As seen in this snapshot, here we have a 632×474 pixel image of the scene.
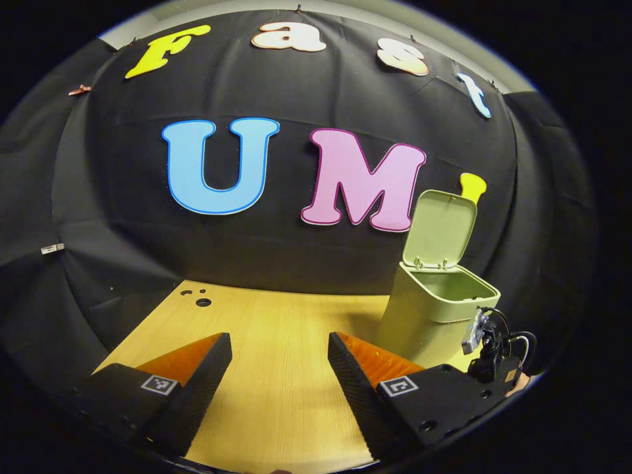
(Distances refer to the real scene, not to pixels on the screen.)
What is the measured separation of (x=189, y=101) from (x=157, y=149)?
18.3cm

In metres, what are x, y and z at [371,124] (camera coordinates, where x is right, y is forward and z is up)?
(0.176, 0.512, 0.362)

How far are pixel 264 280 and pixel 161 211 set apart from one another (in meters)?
0.420

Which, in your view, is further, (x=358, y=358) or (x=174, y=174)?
(x=174, y=174)

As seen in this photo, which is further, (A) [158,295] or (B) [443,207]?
(A) [158,295]

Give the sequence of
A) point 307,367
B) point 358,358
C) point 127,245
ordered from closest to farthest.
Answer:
point 358,358
point 307,367
point 127,245

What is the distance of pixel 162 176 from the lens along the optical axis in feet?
1.489

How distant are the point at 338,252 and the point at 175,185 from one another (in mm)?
533

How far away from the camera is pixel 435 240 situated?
17.61 inches

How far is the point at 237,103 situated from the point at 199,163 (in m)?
0.212

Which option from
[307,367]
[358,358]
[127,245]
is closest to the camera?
[358,358]

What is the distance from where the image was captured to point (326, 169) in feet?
1.737

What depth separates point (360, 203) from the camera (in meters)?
0.585

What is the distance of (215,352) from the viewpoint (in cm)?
10.1

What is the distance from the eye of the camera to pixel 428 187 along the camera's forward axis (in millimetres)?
604

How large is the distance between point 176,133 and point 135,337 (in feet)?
2.109

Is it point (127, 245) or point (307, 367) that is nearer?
point (307, 367)

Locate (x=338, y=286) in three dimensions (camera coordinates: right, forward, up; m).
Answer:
(0.084, 0.721, -0.193)

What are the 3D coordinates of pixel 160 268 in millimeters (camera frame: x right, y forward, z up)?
(-535, 580, -126)

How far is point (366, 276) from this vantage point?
0.711 metres

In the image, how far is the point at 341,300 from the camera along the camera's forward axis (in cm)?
72.3

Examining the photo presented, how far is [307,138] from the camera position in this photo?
494 millimetres

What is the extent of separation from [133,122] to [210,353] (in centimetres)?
70.8
